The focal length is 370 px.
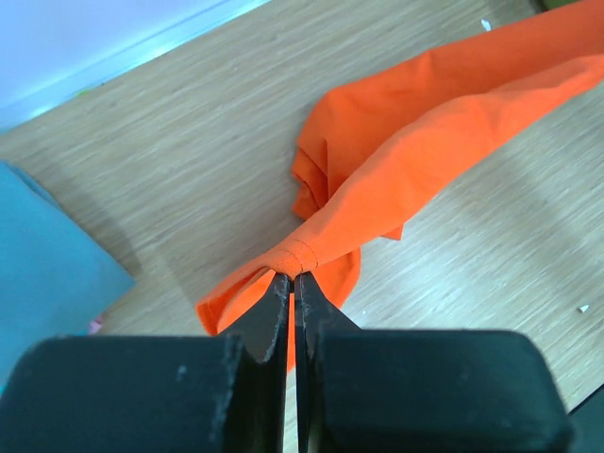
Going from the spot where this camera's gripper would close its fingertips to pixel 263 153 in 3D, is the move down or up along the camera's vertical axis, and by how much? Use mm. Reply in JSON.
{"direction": "up", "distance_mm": 118}

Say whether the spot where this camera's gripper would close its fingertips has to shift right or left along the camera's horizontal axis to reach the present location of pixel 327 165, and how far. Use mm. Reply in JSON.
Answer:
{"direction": "right", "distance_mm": 35}

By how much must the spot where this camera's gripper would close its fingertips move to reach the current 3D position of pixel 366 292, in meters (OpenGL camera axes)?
(0.086, -0.064, -0.333)

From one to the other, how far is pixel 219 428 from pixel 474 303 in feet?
1.743

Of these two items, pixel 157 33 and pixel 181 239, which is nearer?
pixel 181 239

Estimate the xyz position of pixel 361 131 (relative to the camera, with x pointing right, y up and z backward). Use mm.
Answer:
(75, 123, -472)

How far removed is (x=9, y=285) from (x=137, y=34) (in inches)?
13.50

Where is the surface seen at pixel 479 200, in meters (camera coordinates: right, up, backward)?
(0.248, 0.039, -0.517)

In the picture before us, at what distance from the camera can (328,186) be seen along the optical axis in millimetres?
464

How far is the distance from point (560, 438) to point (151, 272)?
18.65 inches

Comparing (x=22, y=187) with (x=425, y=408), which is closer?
(x=425, y=408)

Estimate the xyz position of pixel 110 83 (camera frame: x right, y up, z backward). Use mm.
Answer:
(-250, 189, -479)

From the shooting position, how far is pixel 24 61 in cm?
42.9

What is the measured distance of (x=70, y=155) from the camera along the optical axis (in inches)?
18.14

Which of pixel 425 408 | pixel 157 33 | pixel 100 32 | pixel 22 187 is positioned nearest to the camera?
pixel 425 408

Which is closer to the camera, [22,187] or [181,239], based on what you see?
[22,187]

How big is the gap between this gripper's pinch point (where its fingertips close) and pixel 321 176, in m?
0.339

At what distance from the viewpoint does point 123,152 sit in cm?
46.9

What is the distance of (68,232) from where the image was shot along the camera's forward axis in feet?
1.278

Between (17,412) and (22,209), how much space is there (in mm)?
444

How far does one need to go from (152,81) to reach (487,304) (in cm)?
53.8

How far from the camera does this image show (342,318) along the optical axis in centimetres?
9.3

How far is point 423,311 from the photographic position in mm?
487

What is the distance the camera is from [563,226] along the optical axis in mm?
527

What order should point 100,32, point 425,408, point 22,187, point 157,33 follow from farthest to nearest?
point 157,33, point 100,32, point 22,187, point 425,408

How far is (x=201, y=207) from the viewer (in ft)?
1.547

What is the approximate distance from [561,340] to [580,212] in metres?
0.186
